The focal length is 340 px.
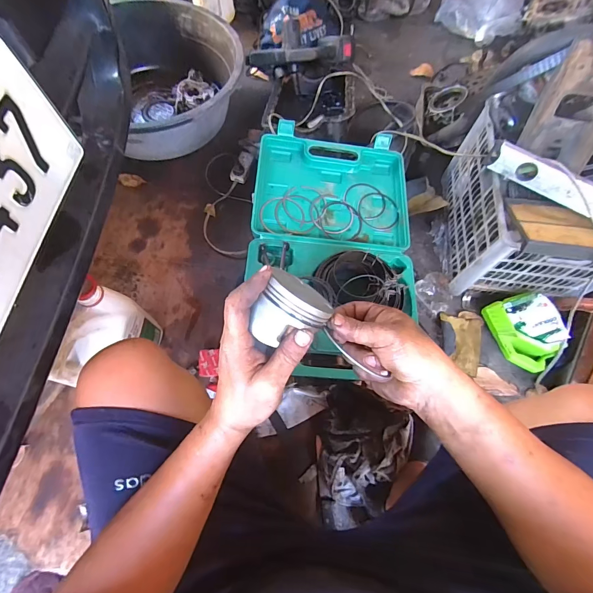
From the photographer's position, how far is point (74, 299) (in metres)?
0.438

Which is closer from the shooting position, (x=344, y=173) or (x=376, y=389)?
(x=376, y=389)

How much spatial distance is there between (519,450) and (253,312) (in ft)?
0.812

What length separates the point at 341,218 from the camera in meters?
0.609

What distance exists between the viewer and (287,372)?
292 millimetres

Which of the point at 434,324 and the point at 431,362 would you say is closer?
the point at 431,362

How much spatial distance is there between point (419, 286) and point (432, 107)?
572 millimetres

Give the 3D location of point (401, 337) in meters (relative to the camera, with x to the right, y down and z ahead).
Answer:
(0.093, 0.036, 0.301)

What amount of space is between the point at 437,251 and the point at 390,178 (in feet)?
1.269

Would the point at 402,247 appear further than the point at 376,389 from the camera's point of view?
Yes

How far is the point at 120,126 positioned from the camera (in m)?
0.552

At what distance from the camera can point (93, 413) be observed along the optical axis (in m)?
0.364

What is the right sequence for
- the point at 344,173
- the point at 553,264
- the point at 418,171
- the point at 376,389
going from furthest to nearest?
the point at 418,171, the point at 553,264, the point at 344,173, the point at 376,389

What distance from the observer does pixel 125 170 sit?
40.05 inches

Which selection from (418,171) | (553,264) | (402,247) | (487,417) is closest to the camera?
(487,417)

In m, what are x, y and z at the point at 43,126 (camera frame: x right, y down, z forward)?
(-0.262, -0.176, 0.355)

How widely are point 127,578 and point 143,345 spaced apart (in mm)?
217

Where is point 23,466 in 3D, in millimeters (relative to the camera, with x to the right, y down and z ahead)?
(-577, 359, 726)

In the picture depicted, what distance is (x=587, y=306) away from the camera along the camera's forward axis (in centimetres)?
80.7

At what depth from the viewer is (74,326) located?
57.6 cm

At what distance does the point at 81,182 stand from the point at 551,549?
0.665m

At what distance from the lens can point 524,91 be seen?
0.789 metres

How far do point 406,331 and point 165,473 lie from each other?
256 mm
